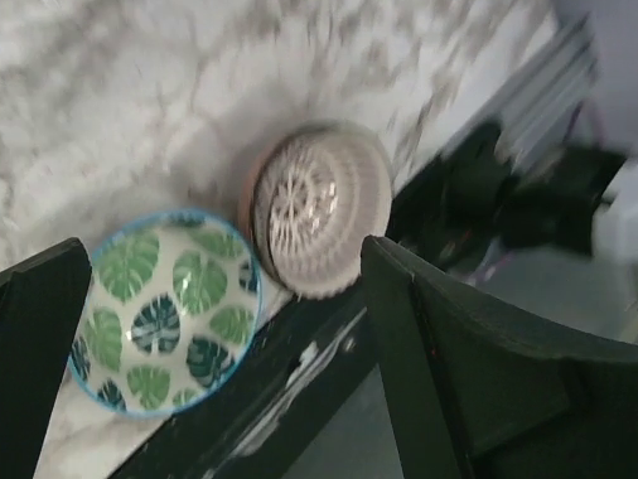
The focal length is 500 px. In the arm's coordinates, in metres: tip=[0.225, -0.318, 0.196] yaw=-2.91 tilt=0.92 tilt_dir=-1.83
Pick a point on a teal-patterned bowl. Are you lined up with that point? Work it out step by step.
Teal-patterned bowl: pixel (172, 309)
Spot straight below the gripper: (77, 194)
Error right in the picture ≈ 0.057 m
Error up in the picture ≈ -0.081 m
Picture right, in the arm's axes = (cos(yaw), sin(yaw)) = (cos(-2.91), sin(-2.91)) = (-0.973, -0.230)
Picture up, in the arm's axes = (-sin(yaw), cos(yaw)) = (0.230, -0.973)
Move = error right × picture right + error up × picture up = 0.057 × (-0.973, -0.230) + (-0.081) × (0.230, -0.973) = (-0.074, 0.066) m
Goal = tip + move = (0.225, -0.318) + (-0.074, 0.066) = (0.151, -0.252) m
Length of the move = √((-0.074)² + 0.066²) = 0.099 m
Lined up (within 0.02 m)? 0.099 ≥ 0.02, so no
